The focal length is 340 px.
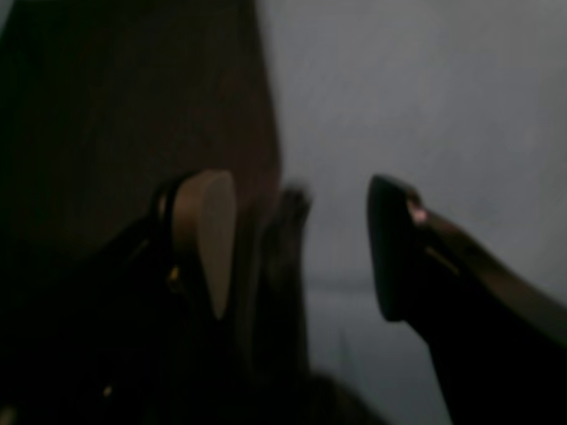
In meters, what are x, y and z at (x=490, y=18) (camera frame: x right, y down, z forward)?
(0.126, -0.118, 0.202)

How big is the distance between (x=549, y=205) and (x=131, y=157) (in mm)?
232

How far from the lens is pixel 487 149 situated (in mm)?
192

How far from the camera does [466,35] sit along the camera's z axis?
204 millimetres

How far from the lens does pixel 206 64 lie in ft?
0.659

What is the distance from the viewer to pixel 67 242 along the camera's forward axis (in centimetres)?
18.4

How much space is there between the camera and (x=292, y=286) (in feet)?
0.573

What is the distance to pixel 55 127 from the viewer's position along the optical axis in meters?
0.199

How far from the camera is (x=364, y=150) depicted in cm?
20.1

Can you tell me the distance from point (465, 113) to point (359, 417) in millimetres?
177

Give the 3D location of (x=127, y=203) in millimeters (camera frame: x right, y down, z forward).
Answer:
(-83, -5, 186)

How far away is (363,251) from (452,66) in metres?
0.125

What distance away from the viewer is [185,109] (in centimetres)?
19.5

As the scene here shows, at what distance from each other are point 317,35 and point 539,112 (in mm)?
139

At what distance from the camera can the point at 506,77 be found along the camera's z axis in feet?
0.646

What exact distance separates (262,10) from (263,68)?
47mm

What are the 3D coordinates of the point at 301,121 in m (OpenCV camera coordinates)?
(0.011, -0.055, 0.208)

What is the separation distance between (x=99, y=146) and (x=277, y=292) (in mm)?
127
